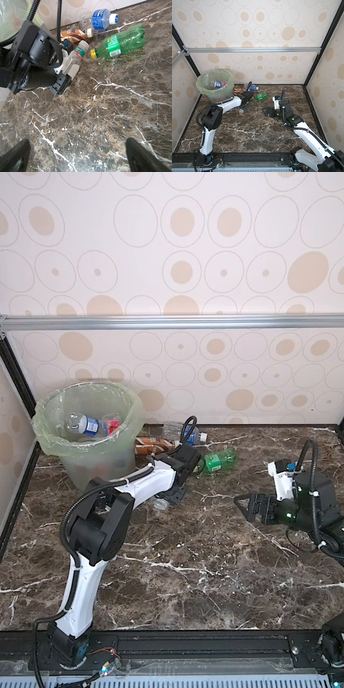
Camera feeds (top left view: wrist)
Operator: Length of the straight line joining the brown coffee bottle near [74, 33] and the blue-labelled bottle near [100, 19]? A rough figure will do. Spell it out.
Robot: five inches
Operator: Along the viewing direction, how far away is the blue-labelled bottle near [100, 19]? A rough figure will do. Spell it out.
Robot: fourteen inches
